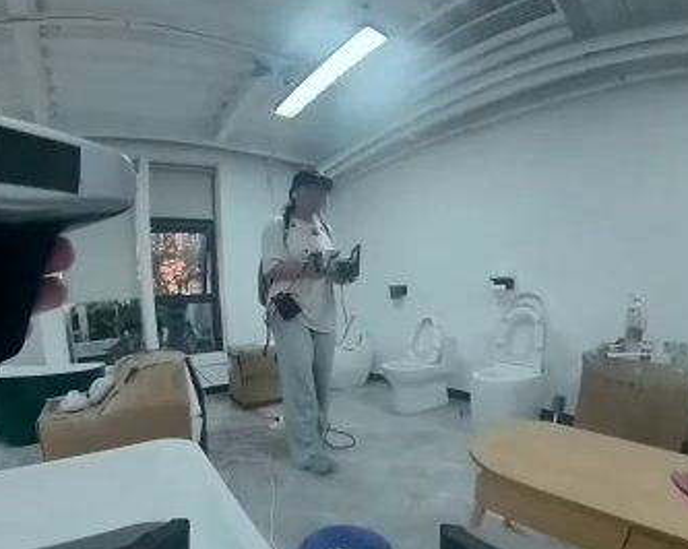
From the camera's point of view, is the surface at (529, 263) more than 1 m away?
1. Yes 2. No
1

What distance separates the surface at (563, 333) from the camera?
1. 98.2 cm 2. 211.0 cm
2

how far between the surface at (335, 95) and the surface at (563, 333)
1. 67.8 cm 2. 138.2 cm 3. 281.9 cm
3

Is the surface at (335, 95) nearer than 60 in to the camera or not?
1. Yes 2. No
2

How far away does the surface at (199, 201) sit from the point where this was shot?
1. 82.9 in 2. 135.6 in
2

